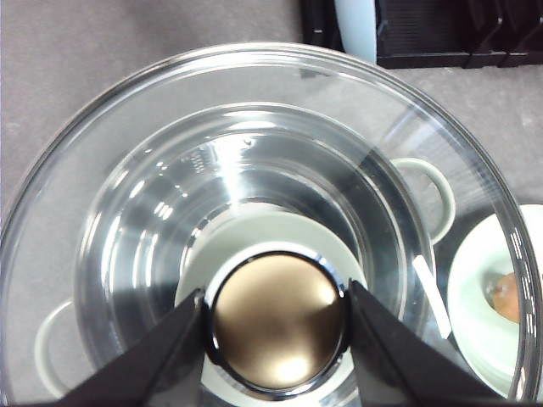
Judging by eye, the lid knob at (276, 322) is 11 cm from the camera.
Depth-wise, of pixel (311, 377) and pixel (82, 134), the nearer is pixel (311, 377).
For pixel (191, 30) versus pixel (45, 163), the deeper object is pixel (191, 30).
A straight line from the lid knob at (276, 322) to pixel (45, 163) would be 13 cm long.
Depth comparison of pixel (32, 213) and pixel (293, 367): the farther is pixel (32, 213).
Taking depth into account, pixel (90, 144) and pixel (191, 30) are 30 cm apart.
